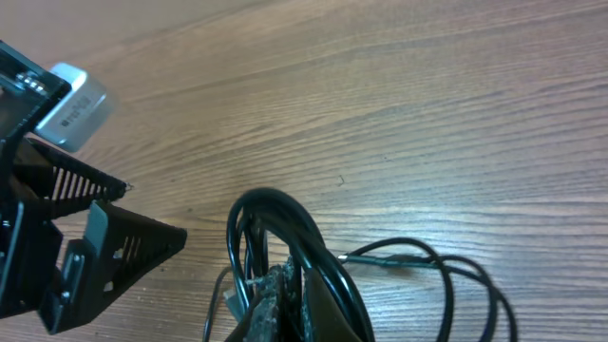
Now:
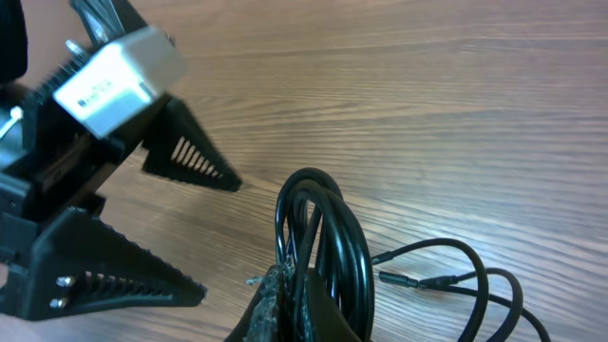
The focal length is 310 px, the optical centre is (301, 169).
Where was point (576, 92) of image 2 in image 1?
[453, 79]
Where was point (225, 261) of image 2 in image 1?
[163, 317]
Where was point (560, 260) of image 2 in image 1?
[473, 230]
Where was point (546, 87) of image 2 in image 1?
[429, 79]
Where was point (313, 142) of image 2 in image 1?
[235, 170]
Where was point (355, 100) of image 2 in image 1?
[268, 121]
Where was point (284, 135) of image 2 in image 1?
[204, 169]
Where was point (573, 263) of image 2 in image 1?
[483, 230]
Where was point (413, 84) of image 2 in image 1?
[318, 96]
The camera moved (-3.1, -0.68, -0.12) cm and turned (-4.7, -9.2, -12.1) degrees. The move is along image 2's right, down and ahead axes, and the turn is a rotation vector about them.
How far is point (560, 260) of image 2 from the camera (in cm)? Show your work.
Same point in image 1: (473, 230)
Lens distortion: small
Corrected for the turn = (473, 230) rotated by (4.7, 9.2, 12.1) degrees = (524, 252)
Shift in x = 524 - 560 = -36 px
Pixels from centre = 524 - 301 = 223 px
Depth = (focal length · move right - pixels from centre · move ahead) / shift = (310 · (-3.1) - 223 · (-0.12)) / (-36) = (-961 - (-26.76)) / (-36) = -934.24 / (-36) = 26.0 cm
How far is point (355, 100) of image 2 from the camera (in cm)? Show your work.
Same point in image 1: (268, 121)
Lens distortion: small
Corrected for the turn = (268, 121) rotated by (4.7, 9.2, 12.1) degrees = (331, 94)
Shift in x = 331 - 355 = -24 px
Pixels from centre = 331 - 301 = 30 px
Depth = (focal length · move right - pixels from centre · move ahead) / shift = (310 · (-3.1) - 30 · (-0.12)) / (-24) = (-961 - (-3.6)) / (-24) = -957.4 / (-24) = 39.9 cm
